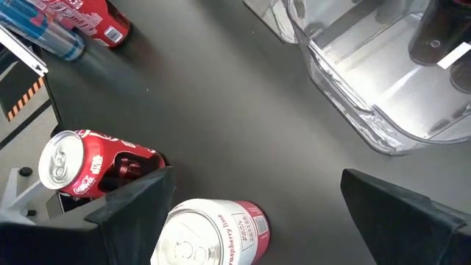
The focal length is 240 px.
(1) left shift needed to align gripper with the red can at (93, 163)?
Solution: Yes.
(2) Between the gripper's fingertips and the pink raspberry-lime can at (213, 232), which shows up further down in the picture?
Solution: The pink raspberry-lime can at (213, 232).
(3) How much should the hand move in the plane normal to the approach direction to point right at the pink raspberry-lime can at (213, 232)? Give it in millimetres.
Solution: 25 millimetres left, then 61 millimetres down.
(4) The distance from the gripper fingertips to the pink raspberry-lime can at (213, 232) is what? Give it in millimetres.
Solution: 72 millimetres.
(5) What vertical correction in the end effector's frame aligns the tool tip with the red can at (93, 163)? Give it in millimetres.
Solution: 46 millimetres down.
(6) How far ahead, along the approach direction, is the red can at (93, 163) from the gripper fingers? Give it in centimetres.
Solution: 9.8 centimetres.
